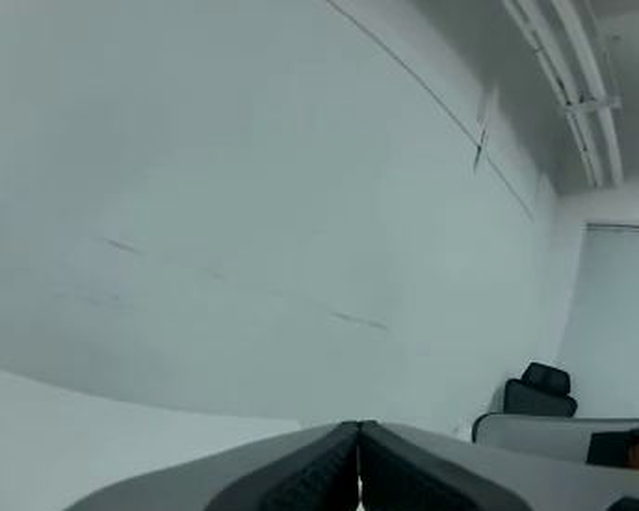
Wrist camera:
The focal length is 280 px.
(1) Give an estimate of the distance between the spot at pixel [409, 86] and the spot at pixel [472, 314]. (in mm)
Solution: Around 1185 mm
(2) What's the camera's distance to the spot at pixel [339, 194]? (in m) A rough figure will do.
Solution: Around 0.94 m
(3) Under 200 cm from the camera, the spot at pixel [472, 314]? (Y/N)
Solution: Y
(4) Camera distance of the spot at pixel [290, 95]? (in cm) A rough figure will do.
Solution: Around 83 cm
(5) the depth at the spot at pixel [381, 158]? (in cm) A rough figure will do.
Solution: Around 101 cm
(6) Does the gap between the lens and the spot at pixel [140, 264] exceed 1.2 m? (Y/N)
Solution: N
